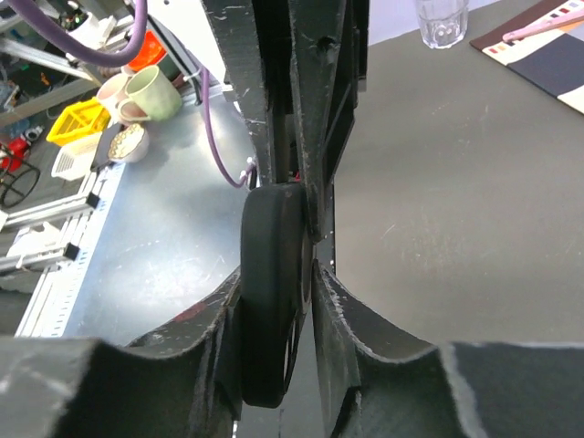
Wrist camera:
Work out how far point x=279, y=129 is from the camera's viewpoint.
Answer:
15.7 cm
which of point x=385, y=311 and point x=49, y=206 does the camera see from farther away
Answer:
Point x=49, y=206
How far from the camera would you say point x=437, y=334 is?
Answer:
36.9 cm
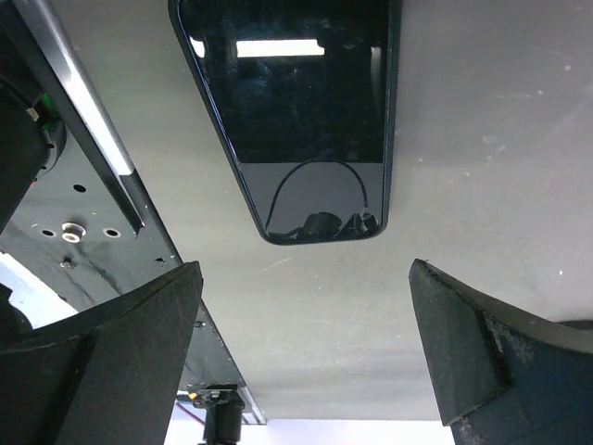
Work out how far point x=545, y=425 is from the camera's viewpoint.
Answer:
6.7 cm
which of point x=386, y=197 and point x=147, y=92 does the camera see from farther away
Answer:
Point x=386, y=197
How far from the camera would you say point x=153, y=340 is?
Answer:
10.4 cm
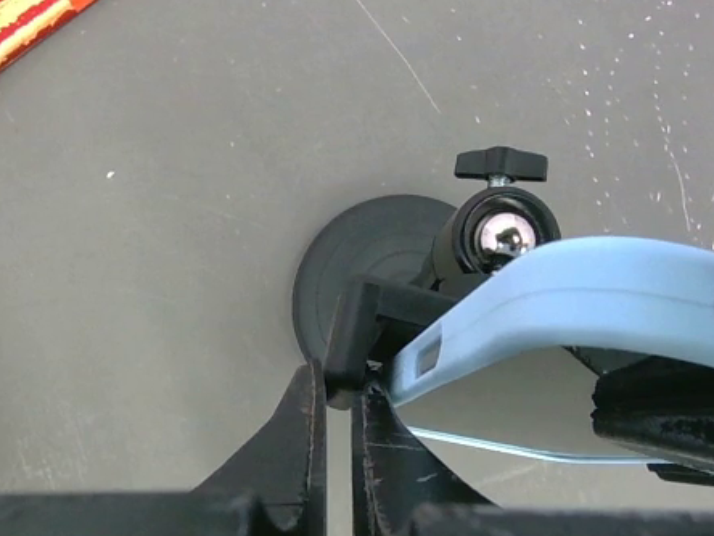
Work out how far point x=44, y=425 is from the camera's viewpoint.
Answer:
29.4 cm
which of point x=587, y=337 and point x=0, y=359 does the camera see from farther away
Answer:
Point x=0, y=359
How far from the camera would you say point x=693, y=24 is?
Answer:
37.4 cm
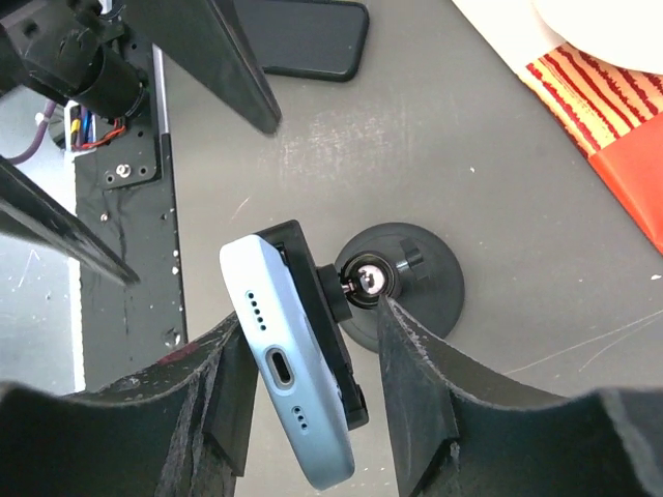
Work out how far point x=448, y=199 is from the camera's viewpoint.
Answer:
34.8 cm
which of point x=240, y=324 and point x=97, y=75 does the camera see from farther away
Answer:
Point x=97, y=75
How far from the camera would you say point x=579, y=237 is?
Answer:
32.1 cm
